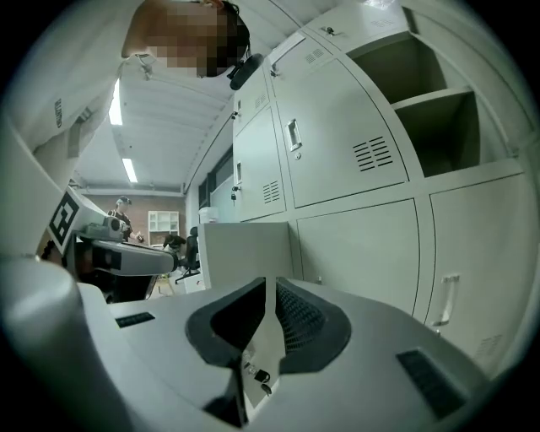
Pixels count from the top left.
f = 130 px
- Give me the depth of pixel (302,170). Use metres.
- 0.320 metres
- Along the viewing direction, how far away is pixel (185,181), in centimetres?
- 376.3 centimetres
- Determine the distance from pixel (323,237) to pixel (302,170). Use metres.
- 0.177 metres
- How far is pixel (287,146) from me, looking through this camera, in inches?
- 13.9 inches
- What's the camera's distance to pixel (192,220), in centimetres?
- 345.7 centimetres
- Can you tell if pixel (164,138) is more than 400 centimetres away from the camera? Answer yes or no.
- no
